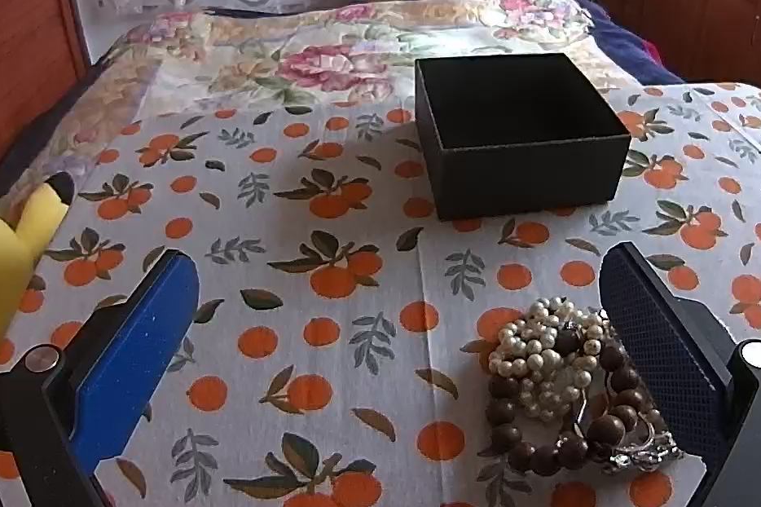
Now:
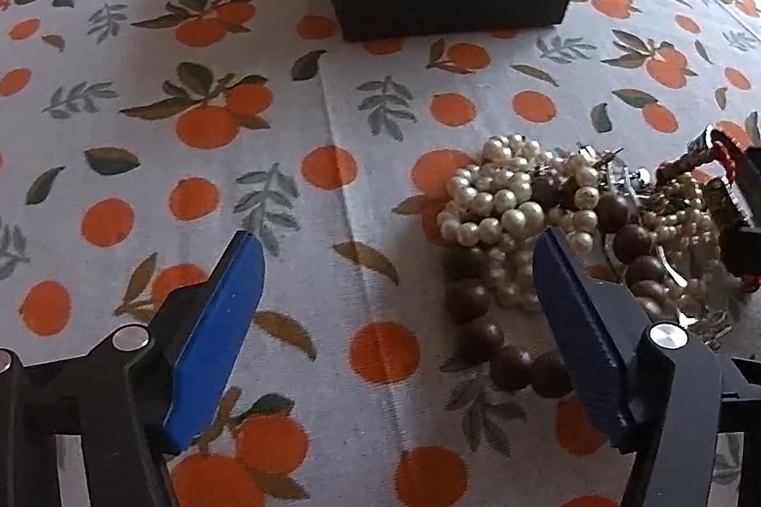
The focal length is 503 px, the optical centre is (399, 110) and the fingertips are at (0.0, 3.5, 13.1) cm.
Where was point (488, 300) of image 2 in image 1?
[515, 412]
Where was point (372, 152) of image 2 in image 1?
[450, 308]
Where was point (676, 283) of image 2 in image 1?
[651, 408]
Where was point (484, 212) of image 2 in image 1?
[519, 354]
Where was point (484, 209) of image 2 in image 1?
[520, 352]
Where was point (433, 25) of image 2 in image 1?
[507, 208]
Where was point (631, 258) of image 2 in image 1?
[620, 390]
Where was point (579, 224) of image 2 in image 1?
[584, 365]
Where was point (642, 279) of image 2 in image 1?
[623, 404]
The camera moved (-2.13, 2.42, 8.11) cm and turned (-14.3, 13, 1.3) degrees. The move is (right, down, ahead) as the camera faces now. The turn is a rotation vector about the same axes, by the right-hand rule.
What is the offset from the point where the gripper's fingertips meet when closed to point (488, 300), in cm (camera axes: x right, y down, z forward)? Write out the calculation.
Same point in image 1: (515, 412)
Lens distortion: too large to triangulate
Depth by eye ≈ 14.9 cm
Right of the camera ≈ 2.8 cm
Down from the camera ≈ 6.0 cm
From the fingertips = (right, down, depth) - fingertips = (2.8, 6.0, 14.9) - (0.0, 3.5, 13.1) = (2.8, 2.5, 1.8) cm
Would closing now pinch that exact spot? no
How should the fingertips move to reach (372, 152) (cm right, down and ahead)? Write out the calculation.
Same point in image 1: (450, 308)
Lens distortion: too large to triangulate
Depth by eye ≈ 19.6 cm
Right of the camera = (x - centre x) · depth / focal length = (372 - 399) · 19.6 / 503 = -1.1 cm
Down from the camera = (y - centre y) · depth / focal length = (152 - 110) · 19.6 / 503 = 1.6 cm
From the fingertips = (right, down, depth) - fingertips = (-1.1, 1.6, 19.6) - (0.0, 3.5, 13.1) = (-1.1, -1.9, 6.5) cm
Would closing now pinch that exact spot? no
